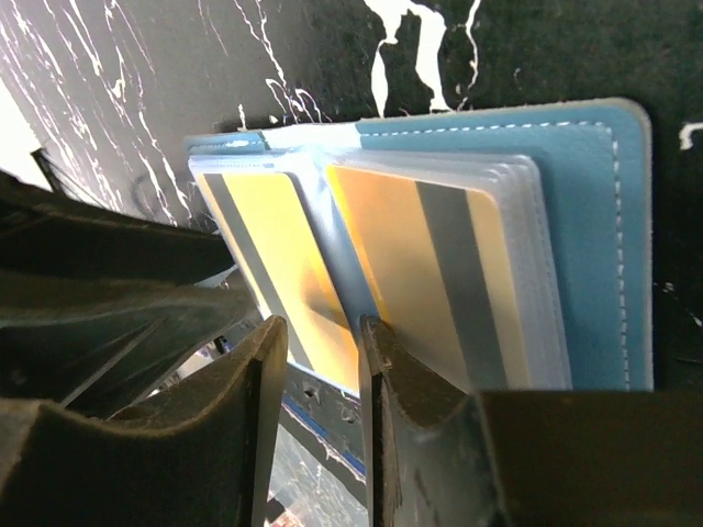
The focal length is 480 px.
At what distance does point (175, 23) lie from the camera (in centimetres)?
15.6

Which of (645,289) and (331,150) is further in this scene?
(331,150)

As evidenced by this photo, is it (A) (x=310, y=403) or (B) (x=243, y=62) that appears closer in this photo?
(B) (x=243, y=62)

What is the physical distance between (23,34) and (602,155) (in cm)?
39.0

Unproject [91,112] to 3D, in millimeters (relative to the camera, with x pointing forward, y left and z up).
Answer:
(295, 163, 95)

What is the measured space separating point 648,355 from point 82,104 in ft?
1.089

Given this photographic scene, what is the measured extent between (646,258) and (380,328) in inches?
2.60

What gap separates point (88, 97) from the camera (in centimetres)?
28.2

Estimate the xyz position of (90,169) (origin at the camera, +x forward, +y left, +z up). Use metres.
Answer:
(0.399, 0.222, 0.080)

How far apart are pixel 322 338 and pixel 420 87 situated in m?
0.098

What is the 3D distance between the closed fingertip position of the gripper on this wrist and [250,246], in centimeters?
4.0

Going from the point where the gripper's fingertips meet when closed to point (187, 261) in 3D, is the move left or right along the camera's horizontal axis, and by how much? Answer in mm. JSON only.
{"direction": "left", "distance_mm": 57}

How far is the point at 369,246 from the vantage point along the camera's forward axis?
12.1 centimetres

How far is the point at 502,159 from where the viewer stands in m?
0.084

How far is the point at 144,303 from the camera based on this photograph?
0.152m

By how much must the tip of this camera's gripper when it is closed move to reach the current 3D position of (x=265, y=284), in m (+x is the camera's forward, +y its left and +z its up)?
(0.028, 0.022, 0.011)

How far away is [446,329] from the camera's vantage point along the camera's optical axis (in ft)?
0.375

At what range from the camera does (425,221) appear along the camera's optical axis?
3.89 inches

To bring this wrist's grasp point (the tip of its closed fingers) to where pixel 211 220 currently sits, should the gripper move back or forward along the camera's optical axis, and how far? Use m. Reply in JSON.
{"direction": "forward", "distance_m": 0.087}

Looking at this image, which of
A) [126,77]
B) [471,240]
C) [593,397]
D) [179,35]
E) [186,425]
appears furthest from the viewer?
[126,77]

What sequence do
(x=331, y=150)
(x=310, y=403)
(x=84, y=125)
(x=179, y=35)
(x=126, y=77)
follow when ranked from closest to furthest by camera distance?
(x=331, y=150)
(x=179, y=35)
(x=126, y=77)
(x=310, y=403)
(x=84, y=125)

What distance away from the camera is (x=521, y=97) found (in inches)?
3.18

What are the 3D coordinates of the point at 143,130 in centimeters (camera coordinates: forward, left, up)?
(23.9, 10.5, 6.7)

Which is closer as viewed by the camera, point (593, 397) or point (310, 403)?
point (593, 397)

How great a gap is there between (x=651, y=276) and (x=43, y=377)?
0.548ft

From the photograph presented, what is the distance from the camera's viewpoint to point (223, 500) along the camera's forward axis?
0.076 m

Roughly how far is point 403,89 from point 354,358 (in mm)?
92
